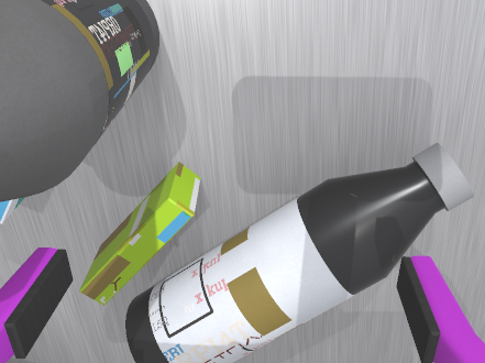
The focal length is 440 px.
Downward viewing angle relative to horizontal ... 62 degrees
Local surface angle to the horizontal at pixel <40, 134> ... 66 degrees
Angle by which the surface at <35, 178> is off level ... 66 degrees
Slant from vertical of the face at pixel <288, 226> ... 18 degrees
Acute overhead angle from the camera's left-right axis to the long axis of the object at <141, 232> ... 48 degrees
